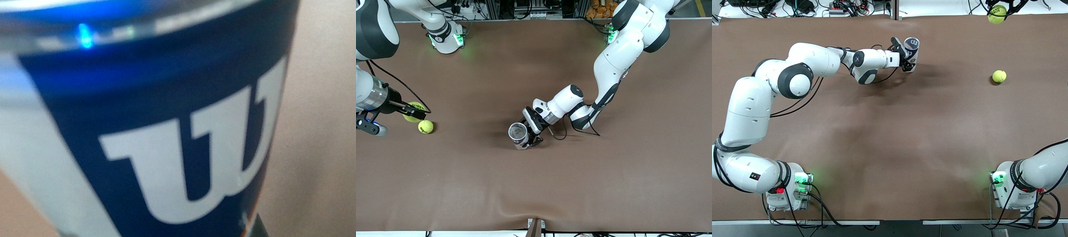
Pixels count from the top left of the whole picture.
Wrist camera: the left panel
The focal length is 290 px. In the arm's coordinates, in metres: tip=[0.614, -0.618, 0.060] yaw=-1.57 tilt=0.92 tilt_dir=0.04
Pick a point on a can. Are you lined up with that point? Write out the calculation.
Can: at (163, 116)
Going straight down, the gripper lands at: (176, 235)
Offset right in the picture ≈ 0.010 m (measured parallel to the ground, though from here the point appears left of the landing spot)
Offset up in the picture ≈ -0.030 m (measured parallel to the ground, though from here the point appears above the landing spot)
Picture right, in the arm's axes = (cos(yaw), sin(yaw)) = (cos(-1.57), sin(-1.57)) = (0.001, -1.000)
Picture up, in the arm's axes = (-sin(yaw), cos(yaw)) = (1.000, 0.001)
Move = offset right · picture right + offset up · picture up = 0.010 · (0.001, -1.000) + (-0.030) · (1.000, 0.001) = (-0.030, -0.010) m
Goal = tip + move = (0.614, -0.618) + (-0.030, -0.010) = (0.584, -0.628) m
Distance to move = √((-0.030)² + (-0.010)²) = 0.032 m
Lined up (within 0.02 m)? 0.032 ≥ 0.02, so no
